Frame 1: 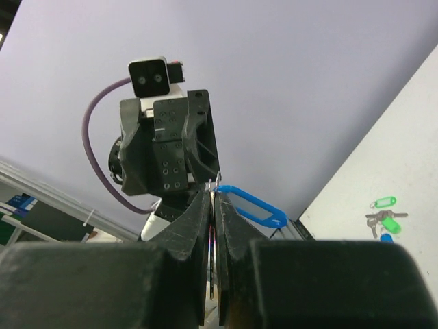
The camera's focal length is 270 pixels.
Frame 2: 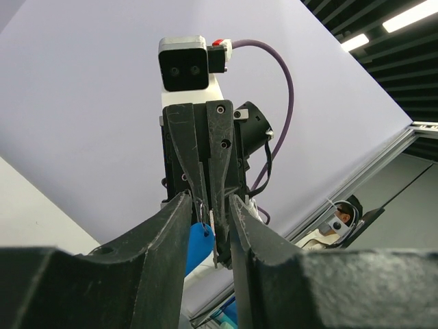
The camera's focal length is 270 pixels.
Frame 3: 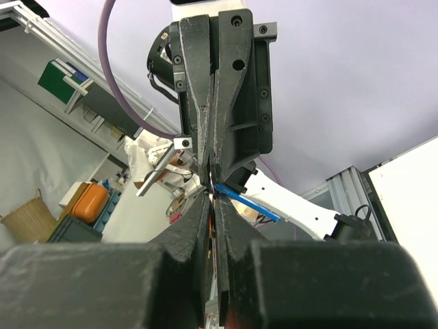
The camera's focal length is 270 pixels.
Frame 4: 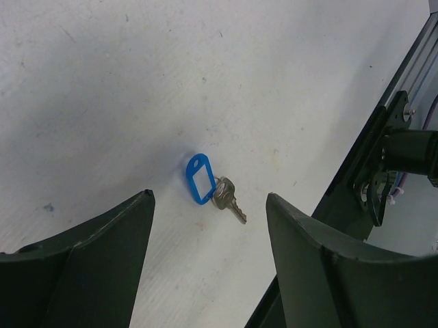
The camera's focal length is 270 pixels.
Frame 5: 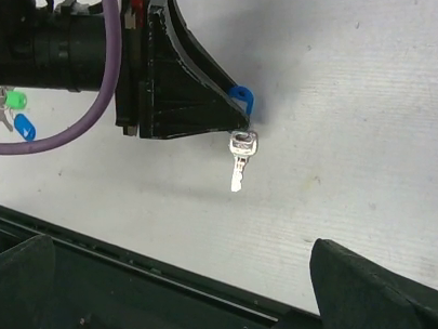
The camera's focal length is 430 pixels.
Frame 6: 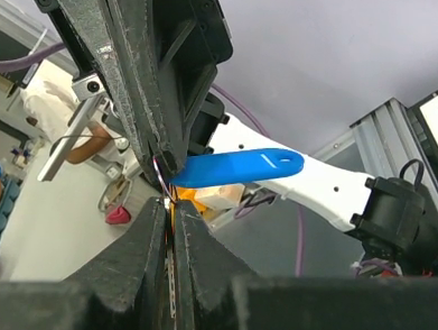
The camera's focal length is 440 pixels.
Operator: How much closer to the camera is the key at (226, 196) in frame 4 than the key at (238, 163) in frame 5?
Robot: 144 mm
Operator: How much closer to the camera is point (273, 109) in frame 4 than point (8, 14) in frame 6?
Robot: 401 mm
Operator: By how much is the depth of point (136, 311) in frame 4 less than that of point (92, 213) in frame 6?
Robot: 2637 mm
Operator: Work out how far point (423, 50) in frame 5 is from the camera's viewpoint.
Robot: 294 mm
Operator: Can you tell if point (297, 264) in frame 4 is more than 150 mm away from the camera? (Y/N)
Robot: N
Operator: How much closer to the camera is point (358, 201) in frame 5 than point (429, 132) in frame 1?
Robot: 278 mm
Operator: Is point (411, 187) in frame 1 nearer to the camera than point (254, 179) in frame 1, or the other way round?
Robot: Point (411, 187) in frame 1
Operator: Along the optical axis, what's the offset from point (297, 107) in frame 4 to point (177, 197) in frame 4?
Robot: -70 mm
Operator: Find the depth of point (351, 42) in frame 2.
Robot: 2879 mm
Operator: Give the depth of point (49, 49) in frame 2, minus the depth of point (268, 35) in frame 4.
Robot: 542 mm
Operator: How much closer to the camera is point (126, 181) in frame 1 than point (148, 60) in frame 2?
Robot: 546 mm
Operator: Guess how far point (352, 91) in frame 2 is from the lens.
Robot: 766 mm
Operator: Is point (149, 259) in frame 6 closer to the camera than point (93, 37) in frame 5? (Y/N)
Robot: Y
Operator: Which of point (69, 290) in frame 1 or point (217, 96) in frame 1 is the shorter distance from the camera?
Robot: Point (69, 290) in frame 1
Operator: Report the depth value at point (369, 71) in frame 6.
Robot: 747 mm
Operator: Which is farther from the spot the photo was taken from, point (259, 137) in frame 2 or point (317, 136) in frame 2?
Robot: Point (317, 136) in frame 2
